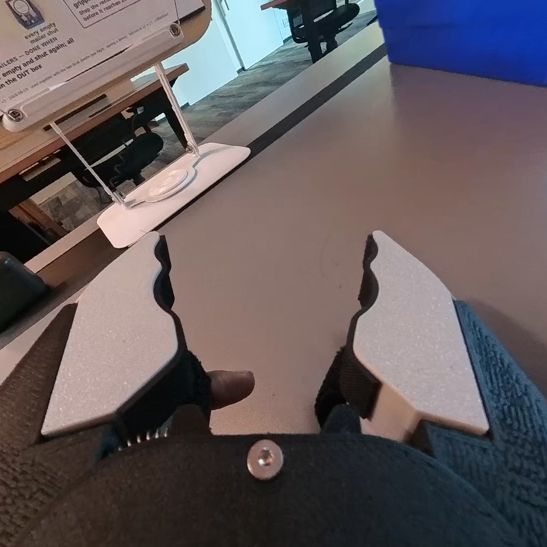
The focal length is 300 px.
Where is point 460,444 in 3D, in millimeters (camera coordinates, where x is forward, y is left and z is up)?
(58, -34, -31)

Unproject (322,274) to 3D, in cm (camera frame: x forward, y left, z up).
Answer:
(21.7, -3.5, 0.1)

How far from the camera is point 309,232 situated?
0.833 feet

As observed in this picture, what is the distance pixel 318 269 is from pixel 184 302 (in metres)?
0.12

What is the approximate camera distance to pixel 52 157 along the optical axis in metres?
1.40

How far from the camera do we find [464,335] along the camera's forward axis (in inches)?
3.08

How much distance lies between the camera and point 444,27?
317 mm

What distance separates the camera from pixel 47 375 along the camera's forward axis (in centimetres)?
6.8

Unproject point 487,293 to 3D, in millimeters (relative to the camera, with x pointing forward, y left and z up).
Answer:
(166, -115, -9)

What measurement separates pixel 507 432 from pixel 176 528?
6.0 cm

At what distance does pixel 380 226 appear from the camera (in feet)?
0.75

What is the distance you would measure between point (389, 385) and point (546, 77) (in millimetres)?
352

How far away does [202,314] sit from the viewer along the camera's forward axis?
0.774 feet

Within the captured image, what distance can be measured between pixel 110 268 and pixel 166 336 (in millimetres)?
40

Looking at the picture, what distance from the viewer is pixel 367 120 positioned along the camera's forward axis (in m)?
0.35

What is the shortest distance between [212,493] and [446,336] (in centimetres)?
6.3

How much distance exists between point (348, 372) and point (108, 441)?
0.174 feet

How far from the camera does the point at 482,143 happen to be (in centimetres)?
24.7
